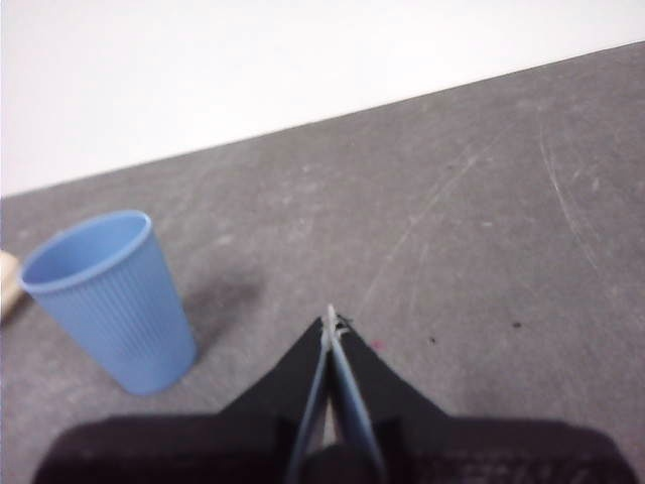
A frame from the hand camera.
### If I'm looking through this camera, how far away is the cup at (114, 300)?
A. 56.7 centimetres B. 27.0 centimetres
B.

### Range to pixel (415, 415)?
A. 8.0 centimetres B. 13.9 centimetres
A.

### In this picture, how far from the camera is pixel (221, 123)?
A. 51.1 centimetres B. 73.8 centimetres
B.

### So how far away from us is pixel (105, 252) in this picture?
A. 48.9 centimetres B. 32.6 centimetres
B.

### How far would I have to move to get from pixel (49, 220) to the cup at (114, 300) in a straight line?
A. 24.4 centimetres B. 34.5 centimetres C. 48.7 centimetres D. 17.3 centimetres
C.

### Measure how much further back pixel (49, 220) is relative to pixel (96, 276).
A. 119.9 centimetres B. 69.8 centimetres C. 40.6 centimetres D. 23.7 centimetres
C.

